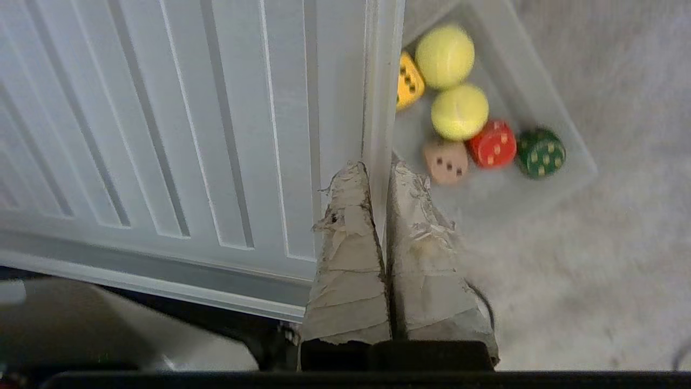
Question: How about the dice @ x=493, y=142, does it exceed 100 mm across?
Answer: No

